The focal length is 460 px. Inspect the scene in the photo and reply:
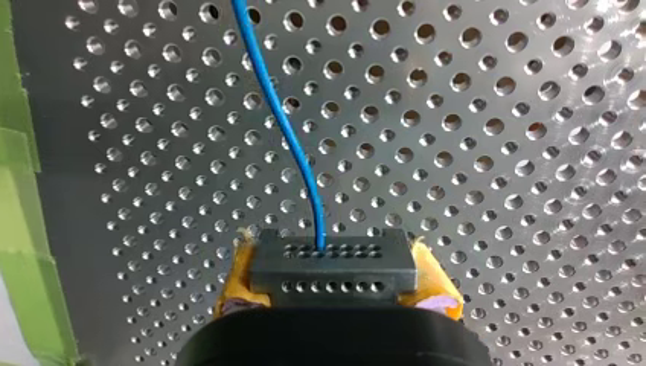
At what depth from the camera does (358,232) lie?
0.266m

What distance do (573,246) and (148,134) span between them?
241 millimetres

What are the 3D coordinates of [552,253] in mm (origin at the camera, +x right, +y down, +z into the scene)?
(128, 33, 260)

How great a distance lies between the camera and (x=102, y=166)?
0.271 meters

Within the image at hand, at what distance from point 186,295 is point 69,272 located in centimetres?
8.2

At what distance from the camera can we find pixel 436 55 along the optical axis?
213 mm

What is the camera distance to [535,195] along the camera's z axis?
0.241 m

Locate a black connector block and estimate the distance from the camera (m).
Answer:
(332, 267), 0.120 m

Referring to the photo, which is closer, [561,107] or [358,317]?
[358,317]

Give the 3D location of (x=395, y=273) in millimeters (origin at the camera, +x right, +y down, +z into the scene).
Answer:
(18, 20, 119)

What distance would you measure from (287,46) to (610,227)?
19.3 centimetres

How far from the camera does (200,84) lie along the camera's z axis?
0.234m

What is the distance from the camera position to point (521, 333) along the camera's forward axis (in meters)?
0.290

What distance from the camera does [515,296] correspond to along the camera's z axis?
275 mm

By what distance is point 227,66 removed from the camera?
0.227 metres

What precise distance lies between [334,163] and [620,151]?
0.460 ft

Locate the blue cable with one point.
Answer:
(285, 130)

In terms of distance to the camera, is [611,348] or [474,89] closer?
[474,89]

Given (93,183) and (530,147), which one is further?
(93,183)
